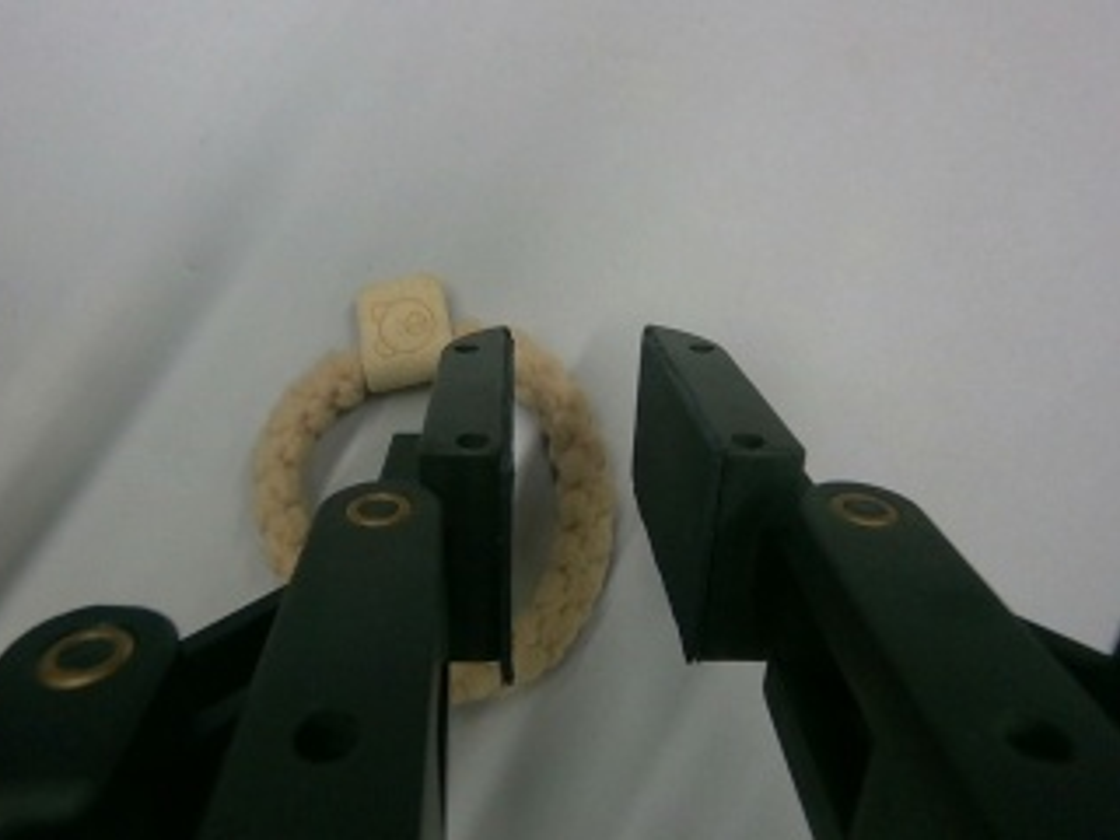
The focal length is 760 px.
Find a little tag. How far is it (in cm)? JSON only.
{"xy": [404, 330], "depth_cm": 11.9}
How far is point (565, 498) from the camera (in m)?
0.117
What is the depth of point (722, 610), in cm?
8.3
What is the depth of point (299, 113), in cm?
13.4
